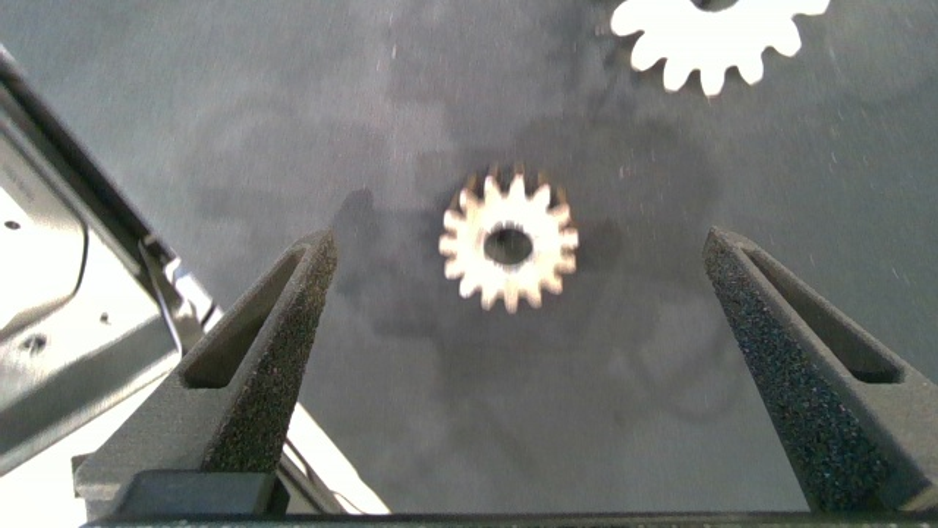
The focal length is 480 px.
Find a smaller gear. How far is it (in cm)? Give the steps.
Location: (509, 241)
Opposite edges: (451, 207), (562, 273)
Size in the image = √((562 - 451)² + (273 - 207)²) = 129 px
True size ≈ 4.0 cm
Depth = focal length × true size / size in the image = 480 × 4.0 / 129 = 14.9 cm
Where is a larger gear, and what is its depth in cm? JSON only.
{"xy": [718, 35], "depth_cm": 11.3}
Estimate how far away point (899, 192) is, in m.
0.150
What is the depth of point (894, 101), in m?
0.140
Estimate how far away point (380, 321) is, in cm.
18.7
